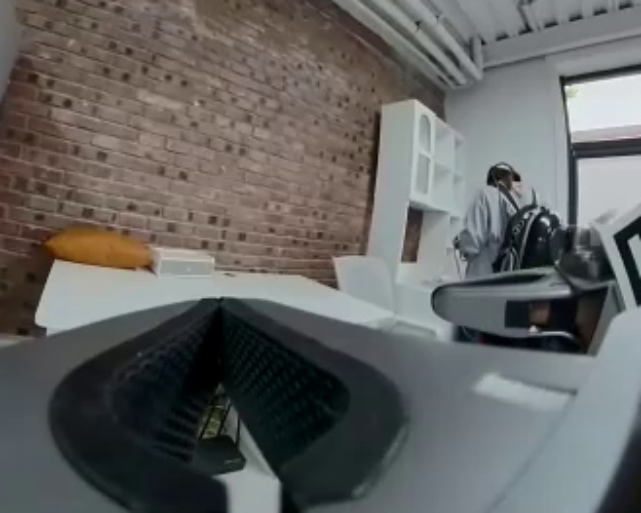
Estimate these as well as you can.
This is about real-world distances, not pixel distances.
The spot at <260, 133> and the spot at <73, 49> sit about 0.986 m from each other.
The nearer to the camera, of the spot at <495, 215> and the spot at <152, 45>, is the spot at <152, 45>.
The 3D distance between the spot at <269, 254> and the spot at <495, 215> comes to 1.284 m.
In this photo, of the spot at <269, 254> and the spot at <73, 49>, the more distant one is the spot at <269, 254>.
